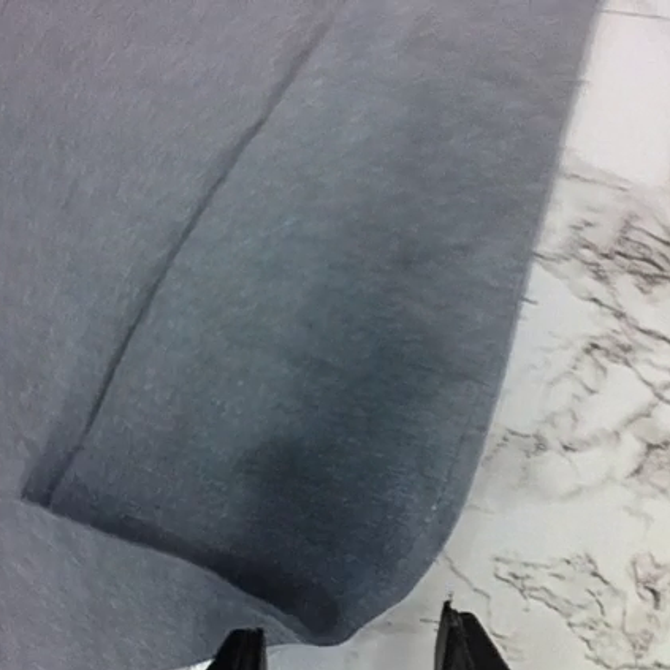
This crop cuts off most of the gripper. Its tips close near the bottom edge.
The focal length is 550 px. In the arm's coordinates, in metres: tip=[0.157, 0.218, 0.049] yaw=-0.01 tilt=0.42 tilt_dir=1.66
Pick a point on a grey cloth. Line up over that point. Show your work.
Grey cloth: at (182, 260)
Where the gripper would land: (342, 577)
Offset right in the image ≈ -0.038 m
Offset up in the image ≈ 0.080 m
Image right, in the arm's axes = (cos(yaw), sin(yaw)) = (cos(-0.01), sin(-0.01)) = (1.000, -0.010)
Image up, in the arm's axes = (-sin(yaw), cos(yaw)) = (0.010, 1.000)
Move = offset right × image right + offset up × image up = -0.038 × (1.000, -0.010) + 0.080 × (0.010, 1.000) = (-0.037, 0.080) m
Target = tip + move = (0.157, 0.218) + (-0.037, 0.080) = (0.120, 0.298) m
Length of the move = √((-0.037)² + 0.080²) = 0.088 m
Lined up to begin with (within 0.02 m)? 0.088 ≥ 0.02, so no
